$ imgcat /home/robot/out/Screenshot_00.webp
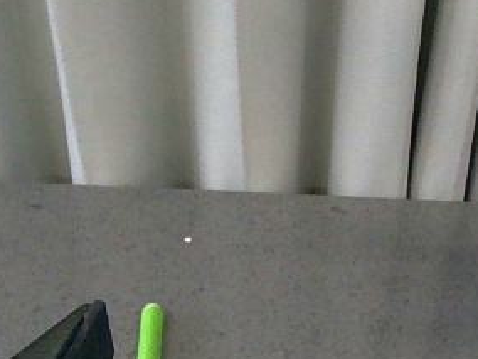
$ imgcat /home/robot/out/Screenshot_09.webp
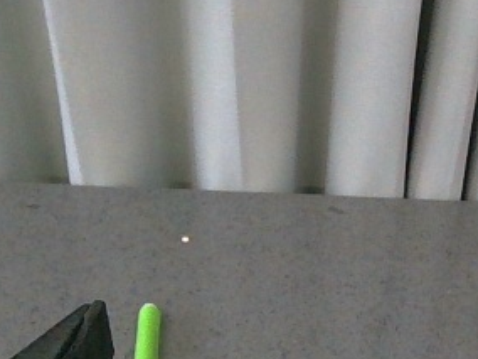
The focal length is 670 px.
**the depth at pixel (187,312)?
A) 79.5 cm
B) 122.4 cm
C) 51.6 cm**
C

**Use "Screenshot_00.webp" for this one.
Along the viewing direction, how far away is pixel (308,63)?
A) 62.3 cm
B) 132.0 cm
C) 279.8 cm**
A

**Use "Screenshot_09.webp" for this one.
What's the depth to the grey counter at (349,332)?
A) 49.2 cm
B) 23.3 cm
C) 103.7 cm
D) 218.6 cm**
A

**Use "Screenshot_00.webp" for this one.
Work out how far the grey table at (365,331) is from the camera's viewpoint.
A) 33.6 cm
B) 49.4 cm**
B

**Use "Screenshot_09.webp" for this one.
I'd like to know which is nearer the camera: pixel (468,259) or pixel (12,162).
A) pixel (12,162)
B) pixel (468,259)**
B

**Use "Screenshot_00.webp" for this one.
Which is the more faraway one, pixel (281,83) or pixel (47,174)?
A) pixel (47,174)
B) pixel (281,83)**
A

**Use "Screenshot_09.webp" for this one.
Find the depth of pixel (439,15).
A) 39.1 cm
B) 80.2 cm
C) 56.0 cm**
C

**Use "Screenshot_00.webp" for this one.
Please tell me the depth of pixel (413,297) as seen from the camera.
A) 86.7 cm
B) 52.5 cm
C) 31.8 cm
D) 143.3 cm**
B

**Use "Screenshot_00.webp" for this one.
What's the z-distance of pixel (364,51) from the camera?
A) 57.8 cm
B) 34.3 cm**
A

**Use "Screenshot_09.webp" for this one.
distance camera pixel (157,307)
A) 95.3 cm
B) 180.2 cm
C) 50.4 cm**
C

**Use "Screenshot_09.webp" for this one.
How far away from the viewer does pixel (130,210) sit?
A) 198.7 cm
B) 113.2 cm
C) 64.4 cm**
C

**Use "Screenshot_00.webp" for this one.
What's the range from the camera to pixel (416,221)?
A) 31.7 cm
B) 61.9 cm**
B

